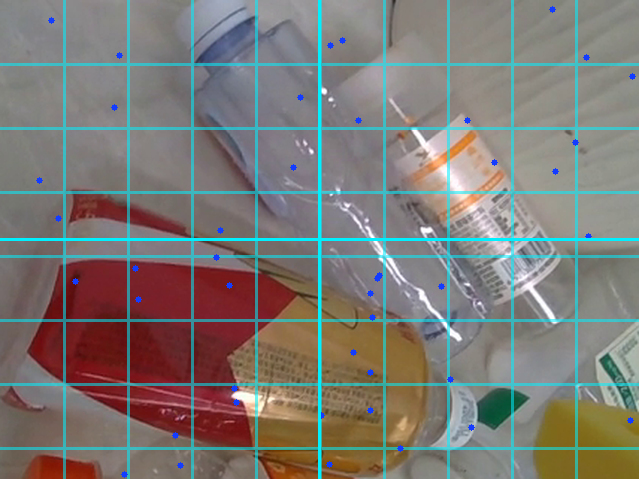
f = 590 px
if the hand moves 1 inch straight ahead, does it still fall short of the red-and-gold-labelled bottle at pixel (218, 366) yes
